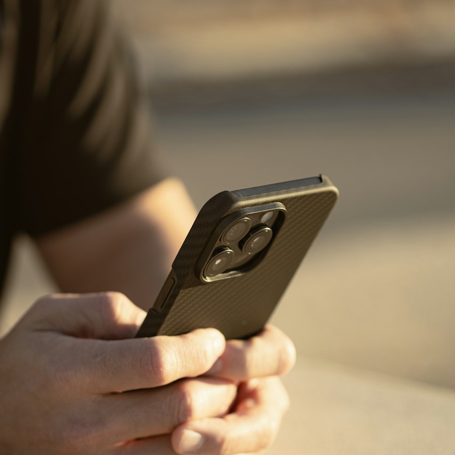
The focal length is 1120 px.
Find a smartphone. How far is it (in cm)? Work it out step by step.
Position in the image: (241, 257)
Opposite edges: (137, 335), (325, 176)
Span in the image = √((325 - 137)² + (335 - 176)²) = 246 px
True span ≈ 11.0 cm
Depth = focal length × true span / span in the image = 1120 × 11.0 / 246 = 50.1 cm
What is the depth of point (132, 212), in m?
0.731
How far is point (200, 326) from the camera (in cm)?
52.9
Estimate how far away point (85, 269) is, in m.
0.734
